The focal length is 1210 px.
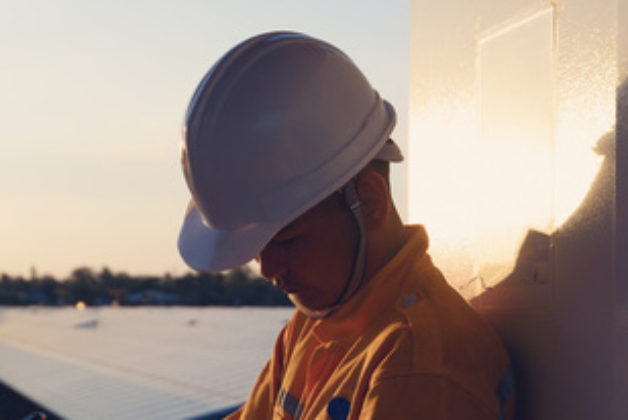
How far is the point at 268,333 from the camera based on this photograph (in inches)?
569

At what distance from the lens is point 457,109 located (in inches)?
83.2

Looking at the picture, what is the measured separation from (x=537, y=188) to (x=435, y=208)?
41 centimetres

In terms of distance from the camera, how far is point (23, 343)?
22.3 meters

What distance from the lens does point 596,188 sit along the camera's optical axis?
1.63 m

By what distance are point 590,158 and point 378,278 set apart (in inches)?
14.8

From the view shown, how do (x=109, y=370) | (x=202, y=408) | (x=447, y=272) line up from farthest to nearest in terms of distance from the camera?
(x=109, y=370)
(x=202, y=408)
(x=447, y=272)

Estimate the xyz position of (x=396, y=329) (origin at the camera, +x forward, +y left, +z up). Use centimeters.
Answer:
(172, -12, -17)

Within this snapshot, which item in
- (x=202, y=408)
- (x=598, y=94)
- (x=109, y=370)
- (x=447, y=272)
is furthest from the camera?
(x=109, y=370)

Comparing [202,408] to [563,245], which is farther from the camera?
[202,408]

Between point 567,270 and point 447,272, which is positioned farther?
point 447,272

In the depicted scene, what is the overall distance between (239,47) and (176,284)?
49.4 m

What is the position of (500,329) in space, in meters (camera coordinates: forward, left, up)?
(1.94, -0.30, -0.19)

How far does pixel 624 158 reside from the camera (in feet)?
5.07

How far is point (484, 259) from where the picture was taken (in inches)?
78.9

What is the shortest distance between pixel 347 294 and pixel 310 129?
0.87 ft

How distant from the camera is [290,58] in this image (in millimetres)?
1907

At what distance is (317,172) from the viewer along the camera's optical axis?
6.13ft

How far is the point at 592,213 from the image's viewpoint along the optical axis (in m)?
1.64

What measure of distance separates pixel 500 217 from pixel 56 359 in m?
15.8

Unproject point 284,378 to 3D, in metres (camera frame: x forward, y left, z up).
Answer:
(2.11, 0.05, -0.30)

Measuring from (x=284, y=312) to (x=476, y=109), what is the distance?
17.5m
